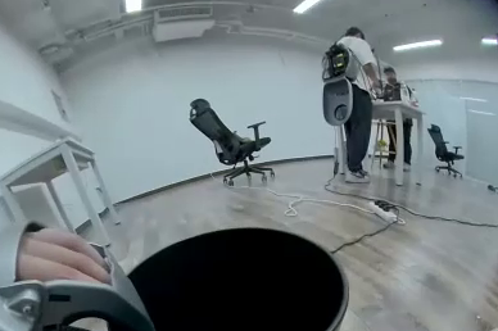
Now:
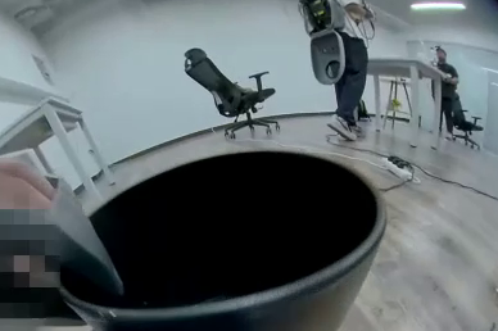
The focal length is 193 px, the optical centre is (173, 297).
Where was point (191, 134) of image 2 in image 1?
[193, 178]
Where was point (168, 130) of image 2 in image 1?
[171, 174]
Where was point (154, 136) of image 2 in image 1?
[158, 179]
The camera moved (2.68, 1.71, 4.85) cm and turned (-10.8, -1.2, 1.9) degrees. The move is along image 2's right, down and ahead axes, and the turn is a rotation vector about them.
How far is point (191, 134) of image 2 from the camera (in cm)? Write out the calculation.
Same point in image 1: (193, 178)
Lens distortion: too large to triangulate
Depth by eye ≈ 277.7 cm
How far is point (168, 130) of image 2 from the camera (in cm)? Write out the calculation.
Same point in image 1: (171, 174)
Lens distortion: too large to triangulate
Depth by eye ≈ 269.5 cm
